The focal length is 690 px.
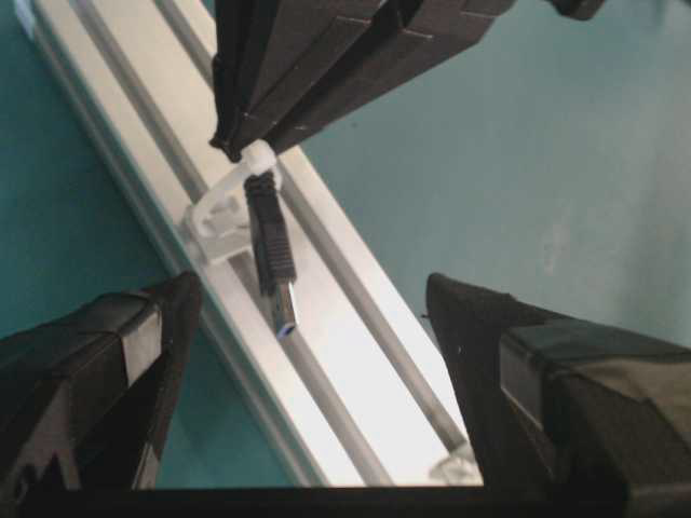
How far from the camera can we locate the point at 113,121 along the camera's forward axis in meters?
0.23

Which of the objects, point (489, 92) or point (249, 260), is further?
point (489, 92)

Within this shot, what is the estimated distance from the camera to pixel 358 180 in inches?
11.08

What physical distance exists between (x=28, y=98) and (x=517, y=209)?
0.667ft

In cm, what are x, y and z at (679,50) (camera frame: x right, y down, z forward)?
(19.3, -11.3, 38.0)

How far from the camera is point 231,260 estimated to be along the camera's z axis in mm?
222

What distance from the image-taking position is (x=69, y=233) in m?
0.24

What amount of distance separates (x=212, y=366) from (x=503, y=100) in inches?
7.41

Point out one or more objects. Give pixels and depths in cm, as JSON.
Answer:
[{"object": "long silver aluminium rail", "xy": [356, 378], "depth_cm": 21.7}]

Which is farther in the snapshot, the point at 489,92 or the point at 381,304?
the point at 489,92

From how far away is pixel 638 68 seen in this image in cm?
36.4

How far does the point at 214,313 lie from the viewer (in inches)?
8.76

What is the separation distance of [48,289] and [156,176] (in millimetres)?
52

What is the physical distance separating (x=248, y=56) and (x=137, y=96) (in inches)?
3.79

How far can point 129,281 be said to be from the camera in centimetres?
23.8

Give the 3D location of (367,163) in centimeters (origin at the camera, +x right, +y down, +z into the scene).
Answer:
(1.4, -3.8, 28.6)

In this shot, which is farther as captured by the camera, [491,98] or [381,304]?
[491,98]

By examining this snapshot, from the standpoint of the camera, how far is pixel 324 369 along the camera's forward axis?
0.21 metres
